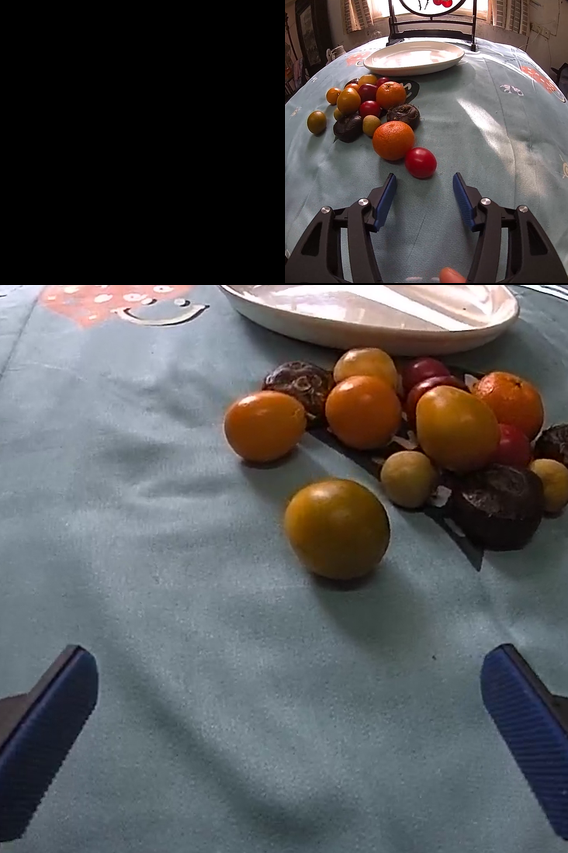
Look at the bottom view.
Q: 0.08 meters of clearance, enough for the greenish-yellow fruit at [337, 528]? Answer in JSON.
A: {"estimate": true}
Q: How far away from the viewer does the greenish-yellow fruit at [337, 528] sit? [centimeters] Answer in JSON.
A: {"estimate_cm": 17.0}
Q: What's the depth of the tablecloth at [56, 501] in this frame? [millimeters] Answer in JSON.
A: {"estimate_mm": 212}
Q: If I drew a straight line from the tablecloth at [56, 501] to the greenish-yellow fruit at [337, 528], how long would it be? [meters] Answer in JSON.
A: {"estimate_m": 0.137}
